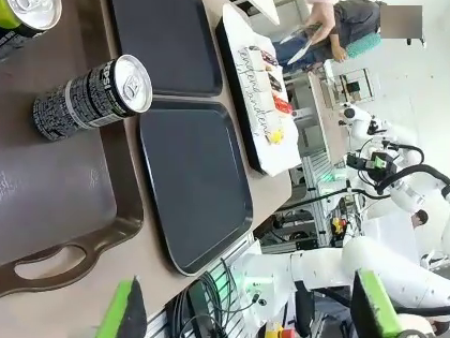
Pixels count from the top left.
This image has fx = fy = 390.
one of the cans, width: About 4.8 cm.
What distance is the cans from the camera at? About 31.2 cm.
